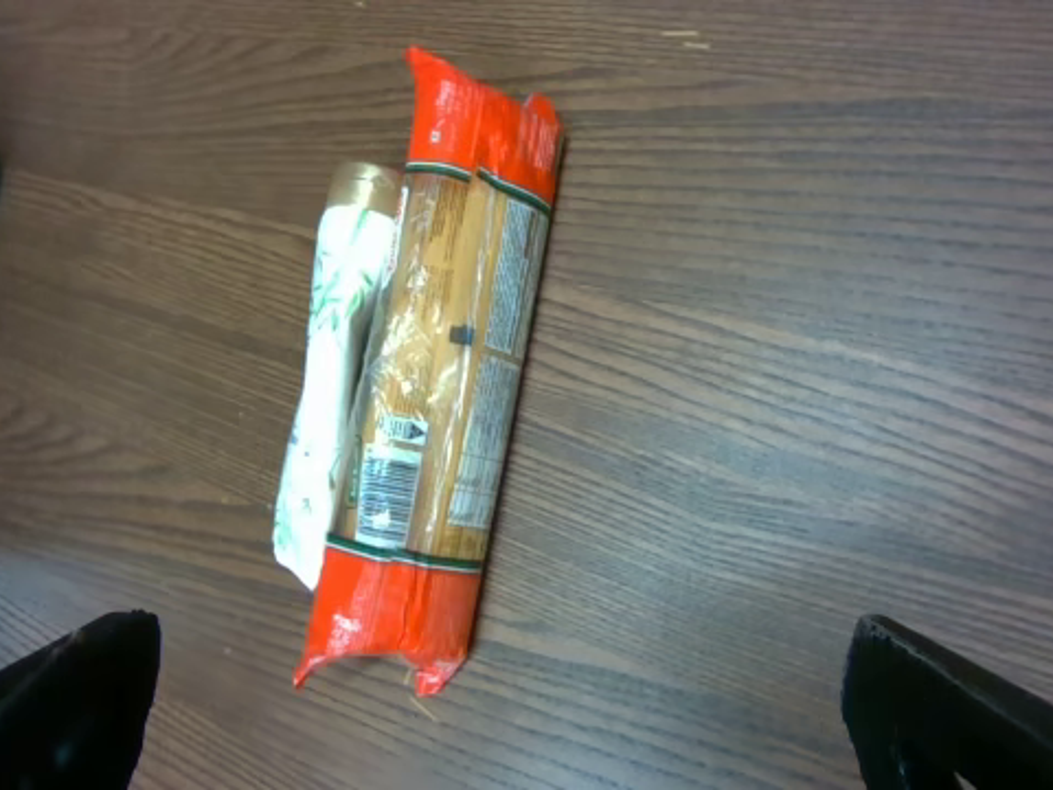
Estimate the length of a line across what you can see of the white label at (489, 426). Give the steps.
True span ~ 8.1 cm
Edge pixels: (467, 525), (504, 360)
Span in pixels = sqrt((504 - 467)**2 + (525 - 360)**2) = 169 px
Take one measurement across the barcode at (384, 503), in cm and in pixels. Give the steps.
True span ~ 4.5 cm
Edge pixels: (377, 547), (394, 447)
Span in pixels = sqrt((394 - 377)**2 + (547 - 447)**2) = 101 px
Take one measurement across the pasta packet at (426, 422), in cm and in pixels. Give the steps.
True span ~ 27.0 cm
Edge pixels: (385, 652), (488, 87)
Span in pixels = sqrt((488 - 385)**2 + (652 - 87)**2) = 574 px
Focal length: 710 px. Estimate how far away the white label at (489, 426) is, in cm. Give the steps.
Depth = focal length * true span / span in pixels = 710 * 8.1 / 169 = 34.0 cm
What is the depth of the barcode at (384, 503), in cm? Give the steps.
Depth = focal length * true span / span in pixels = 710 * 4.5 / 101 = 31.6 cm
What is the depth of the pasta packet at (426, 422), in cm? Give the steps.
Depth = focal length * true span / span in pixels = 710 * 27.0 / 574 = 33.4 cm
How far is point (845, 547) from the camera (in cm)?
30.0
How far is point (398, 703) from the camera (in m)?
0.359
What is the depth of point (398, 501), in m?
0.319
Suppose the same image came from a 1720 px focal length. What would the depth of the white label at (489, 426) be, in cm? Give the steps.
Depth = focal length * true span / span in pixels = 1720 * 8.1 / 169 = 82.4 cm
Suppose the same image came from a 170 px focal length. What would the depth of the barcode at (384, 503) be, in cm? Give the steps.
Depth = focal length * true span / span in pixels = 170 * 4.5 / 101 = 7.6 cm
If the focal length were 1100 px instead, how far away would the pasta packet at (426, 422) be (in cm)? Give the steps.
Depth = focal length * true span / span in pixels = 1100 * 27.0 / 574 = 51.7 cm
